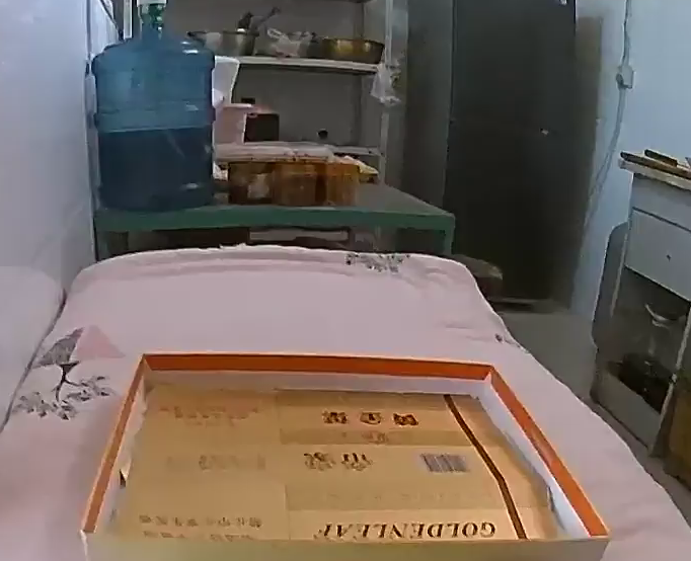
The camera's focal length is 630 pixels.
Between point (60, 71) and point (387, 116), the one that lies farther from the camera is point (387, 116).
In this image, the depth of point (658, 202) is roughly 157 cm.
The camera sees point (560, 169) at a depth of 256 cm.
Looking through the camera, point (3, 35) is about 52 cm away.
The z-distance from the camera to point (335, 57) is 238 cm.
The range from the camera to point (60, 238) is 83 cm.
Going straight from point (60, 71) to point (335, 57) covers 166 cm.
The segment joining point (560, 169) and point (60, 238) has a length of 222 cm.
